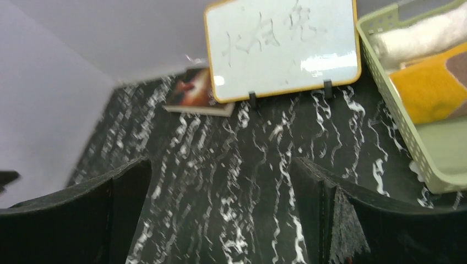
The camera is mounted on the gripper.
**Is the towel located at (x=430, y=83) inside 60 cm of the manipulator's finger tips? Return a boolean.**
true

